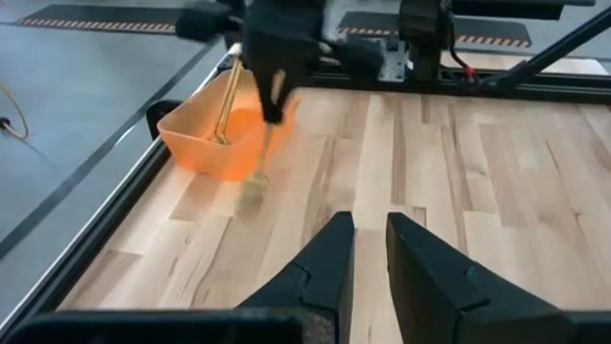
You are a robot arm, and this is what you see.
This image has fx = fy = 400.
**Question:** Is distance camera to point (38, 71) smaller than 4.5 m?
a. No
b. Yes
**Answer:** b.

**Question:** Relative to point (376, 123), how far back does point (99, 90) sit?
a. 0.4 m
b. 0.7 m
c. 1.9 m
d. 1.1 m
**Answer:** c.

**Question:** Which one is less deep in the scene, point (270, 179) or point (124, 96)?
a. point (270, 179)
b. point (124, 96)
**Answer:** a.

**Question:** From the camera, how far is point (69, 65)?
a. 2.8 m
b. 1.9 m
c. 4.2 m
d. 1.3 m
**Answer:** a.

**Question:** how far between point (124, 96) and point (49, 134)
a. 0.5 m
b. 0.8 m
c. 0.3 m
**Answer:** a.

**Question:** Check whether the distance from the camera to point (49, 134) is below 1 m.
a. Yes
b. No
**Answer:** b.

